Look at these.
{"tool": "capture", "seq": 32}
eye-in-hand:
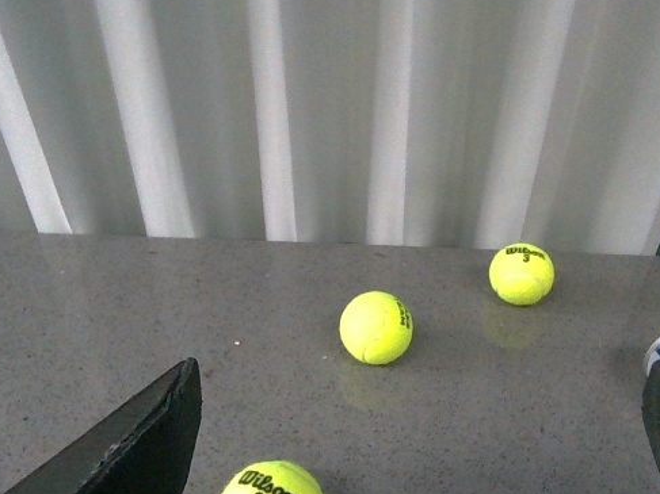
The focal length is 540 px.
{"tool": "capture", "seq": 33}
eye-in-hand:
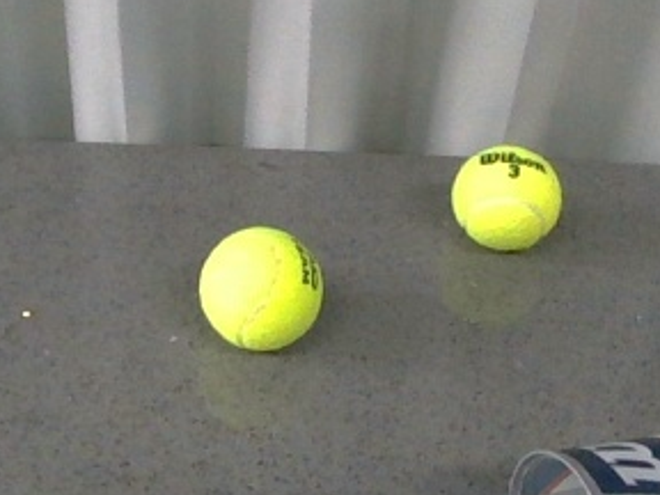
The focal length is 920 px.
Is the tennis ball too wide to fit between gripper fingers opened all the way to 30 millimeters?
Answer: Yes.
